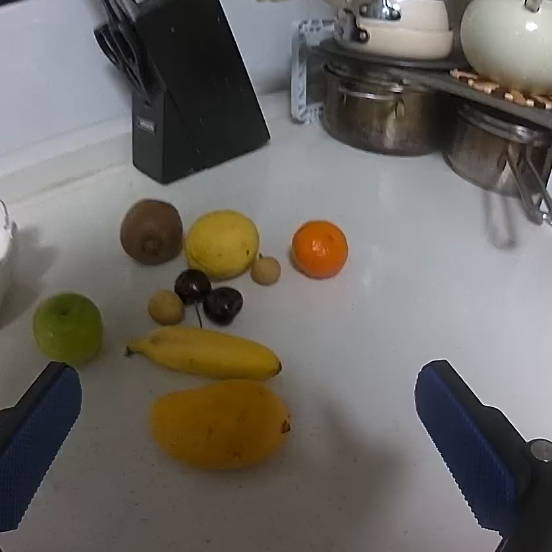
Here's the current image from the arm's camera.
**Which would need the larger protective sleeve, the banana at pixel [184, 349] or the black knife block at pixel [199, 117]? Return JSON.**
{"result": "the black knife block"}

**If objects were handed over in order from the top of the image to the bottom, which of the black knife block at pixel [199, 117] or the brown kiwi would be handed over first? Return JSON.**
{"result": "the black knife block"}

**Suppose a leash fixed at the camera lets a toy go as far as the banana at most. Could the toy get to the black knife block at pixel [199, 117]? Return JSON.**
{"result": "no"}

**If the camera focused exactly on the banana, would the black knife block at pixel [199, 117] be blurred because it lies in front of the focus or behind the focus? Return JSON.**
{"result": "behind the focus"}

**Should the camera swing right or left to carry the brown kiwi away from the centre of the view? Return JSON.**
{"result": "right"}

